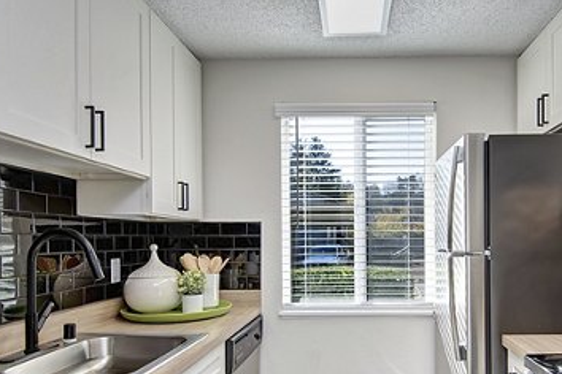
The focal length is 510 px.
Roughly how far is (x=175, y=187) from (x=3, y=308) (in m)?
1.02

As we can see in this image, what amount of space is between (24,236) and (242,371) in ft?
3.72

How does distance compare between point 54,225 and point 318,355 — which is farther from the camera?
point 318,355

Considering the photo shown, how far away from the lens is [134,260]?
114 inches

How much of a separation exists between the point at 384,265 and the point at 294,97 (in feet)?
3.73

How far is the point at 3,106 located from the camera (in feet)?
4.72

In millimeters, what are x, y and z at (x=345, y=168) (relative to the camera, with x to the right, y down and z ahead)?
(392, -107, 3035)

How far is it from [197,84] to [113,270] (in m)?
1.15

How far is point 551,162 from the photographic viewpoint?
193 cm

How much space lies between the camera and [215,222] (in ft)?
10.2

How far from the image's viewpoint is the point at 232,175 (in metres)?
3.12

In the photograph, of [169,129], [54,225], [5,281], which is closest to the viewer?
[5,281]

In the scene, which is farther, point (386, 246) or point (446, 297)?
point (386, 246)

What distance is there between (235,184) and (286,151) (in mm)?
364

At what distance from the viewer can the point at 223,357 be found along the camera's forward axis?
2.18 metres

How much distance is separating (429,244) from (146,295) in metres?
1.57

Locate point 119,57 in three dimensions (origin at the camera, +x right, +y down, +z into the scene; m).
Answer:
(-0.61, -0.50, 2.15)

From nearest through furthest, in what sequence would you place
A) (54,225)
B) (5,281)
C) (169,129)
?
(5,281), (54,225), (169,129)

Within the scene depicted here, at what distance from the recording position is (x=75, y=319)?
2230 millimetres

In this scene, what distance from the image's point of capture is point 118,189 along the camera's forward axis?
2403mm

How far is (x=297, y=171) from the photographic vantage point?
10.1 ft

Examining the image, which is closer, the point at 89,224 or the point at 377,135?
the point at 89,224

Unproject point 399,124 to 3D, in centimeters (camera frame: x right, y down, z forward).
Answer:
(71, -37, 300)
